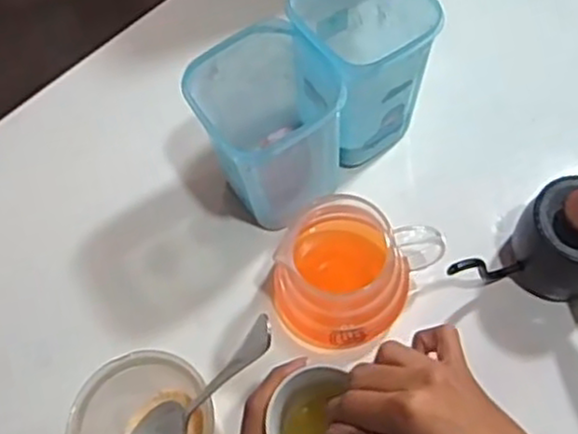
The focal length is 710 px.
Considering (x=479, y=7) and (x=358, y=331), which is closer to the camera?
(x=358, y=331)

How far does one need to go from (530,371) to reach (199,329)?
0.841 ft

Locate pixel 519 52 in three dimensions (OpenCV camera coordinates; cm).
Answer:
(21.7, -15.4, 64.8)

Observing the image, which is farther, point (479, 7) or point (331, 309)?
point (479, 7)

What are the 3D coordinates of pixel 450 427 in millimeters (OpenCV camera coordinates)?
(80, 103, 354)

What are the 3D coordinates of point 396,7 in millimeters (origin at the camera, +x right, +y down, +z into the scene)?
(85, -165, 547)

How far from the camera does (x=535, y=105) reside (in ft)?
2.10

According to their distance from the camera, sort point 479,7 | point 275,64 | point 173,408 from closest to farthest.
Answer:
point 173,408 < point 275,64 < point 479,7

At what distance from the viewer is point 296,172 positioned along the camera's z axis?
0.58 m

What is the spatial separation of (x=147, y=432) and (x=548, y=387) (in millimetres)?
291

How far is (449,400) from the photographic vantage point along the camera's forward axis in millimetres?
361

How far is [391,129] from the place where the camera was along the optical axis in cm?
58.3

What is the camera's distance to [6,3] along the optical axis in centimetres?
187.2

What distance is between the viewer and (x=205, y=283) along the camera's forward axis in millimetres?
583

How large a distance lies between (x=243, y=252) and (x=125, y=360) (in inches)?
5.98

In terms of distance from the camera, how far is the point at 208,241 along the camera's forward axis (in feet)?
1.94

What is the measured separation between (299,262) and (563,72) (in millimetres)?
300

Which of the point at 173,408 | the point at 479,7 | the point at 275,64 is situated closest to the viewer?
the point at 173,408

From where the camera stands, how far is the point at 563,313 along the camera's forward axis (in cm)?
54.5

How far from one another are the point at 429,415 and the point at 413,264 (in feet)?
0.71

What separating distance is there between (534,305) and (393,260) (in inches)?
4.90

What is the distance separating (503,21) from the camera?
2.147 ft
